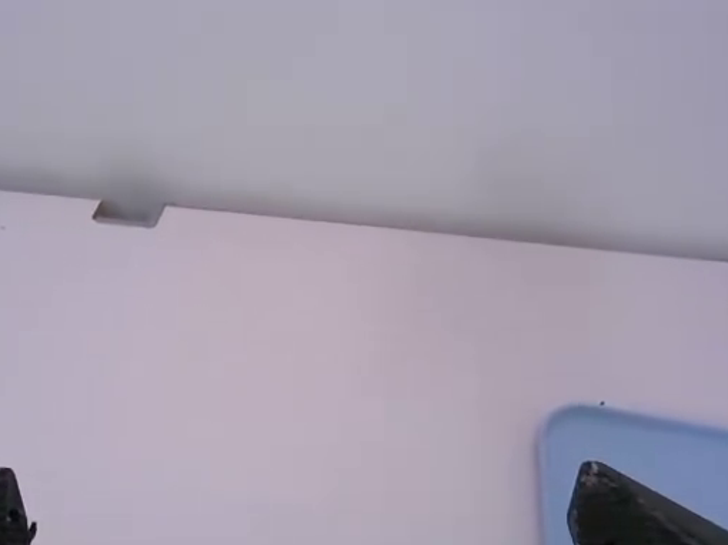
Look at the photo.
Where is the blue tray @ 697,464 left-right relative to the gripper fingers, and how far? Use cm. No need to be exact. Right 27 centimeters
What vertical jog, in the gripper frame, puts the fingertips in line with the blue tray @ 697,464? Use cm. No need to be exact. Down 19 centimeters
